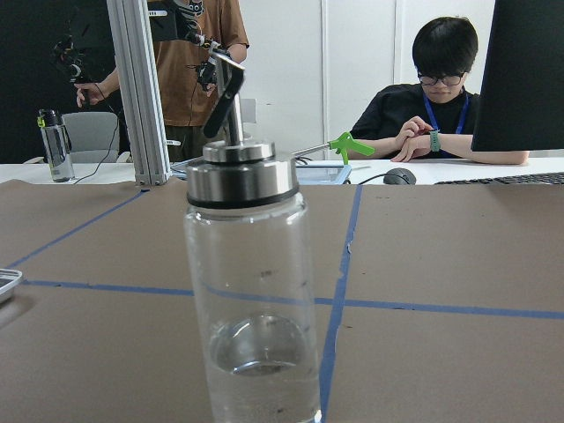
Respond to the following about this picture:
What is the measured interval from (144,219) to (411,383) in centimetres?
47.4

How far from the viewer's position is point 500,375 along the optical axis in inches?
10.82

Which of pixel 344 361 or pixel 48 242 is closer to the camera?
pixel 344 361

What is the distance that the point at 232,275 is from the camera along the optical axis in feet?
0.620

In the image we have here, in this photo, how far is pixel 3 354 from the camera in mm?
326

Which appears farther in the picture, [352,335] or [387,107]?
[387,107]

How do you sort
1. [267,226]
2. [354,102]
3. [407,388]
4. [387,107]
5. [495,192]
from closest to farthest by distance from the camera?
1. [267,226]
2. [407,388]
3. [495,192]
4. [387,107]
5. [354,102]

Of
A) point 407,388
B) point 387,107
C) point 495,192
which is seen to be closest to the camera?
point 407,388

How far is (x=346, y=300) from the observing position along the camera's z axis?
14.86 inches

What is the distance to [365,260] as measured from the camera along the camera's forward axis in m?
0.453

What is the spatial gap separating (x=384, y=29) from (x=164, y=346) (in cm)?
243.2

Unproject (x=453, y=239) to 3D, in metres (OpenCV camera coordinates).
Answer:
(0.207, 0.035, 0.495)

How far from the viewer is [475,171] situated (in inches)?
45.39

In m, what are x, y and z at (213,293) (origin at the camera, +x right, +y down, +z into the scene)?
(-0.033, 0.039, 0.194)

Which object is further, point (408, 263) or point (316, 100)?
point (316, 100)

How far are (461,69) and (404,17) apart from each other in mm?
1163

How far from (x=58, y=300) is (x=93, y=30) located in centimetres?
127.3

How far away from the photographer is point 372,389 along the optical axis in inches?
10.65

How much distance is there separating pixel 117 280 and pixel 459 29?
4.349 ft

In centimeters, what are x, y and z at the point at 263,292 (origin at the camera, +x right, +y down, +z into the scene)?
(-0.9, 3.8, 19.1)

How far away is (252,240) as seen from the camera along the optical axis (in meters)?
0.184

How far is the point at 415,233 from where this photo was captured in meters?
0.520

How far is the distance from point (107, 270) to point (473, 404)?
386 mm
